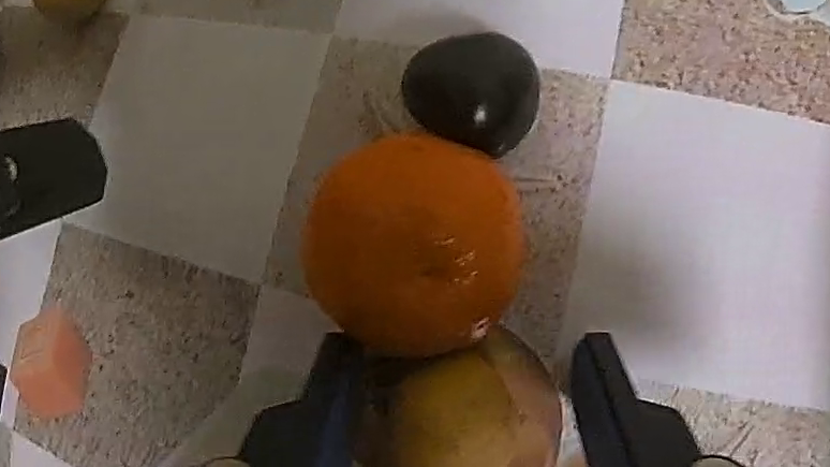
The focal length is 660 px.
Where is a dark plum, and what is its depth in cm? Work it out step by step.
Location: (471, 95)
Endpoints: (408, 61), (538, 112)
Size in the image = √((538 − 408)² + (112 − 61)²) = 140 px
Actual size ≈ 2.8 cm
Depth = focal length × actual size ÷ size in the image = 660 × 2.8 ÷ 140 = 13.2 cm
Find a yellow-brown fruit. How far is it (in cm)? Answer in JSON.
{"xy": [464, 428], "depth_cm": 10.9}
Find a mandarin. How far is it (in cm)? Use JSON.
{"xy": [413, 256], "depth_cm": 10.7}
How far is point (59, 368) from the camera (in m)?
0.146
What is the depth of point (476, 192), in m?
0.110
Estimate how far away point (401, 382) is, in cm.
11.4
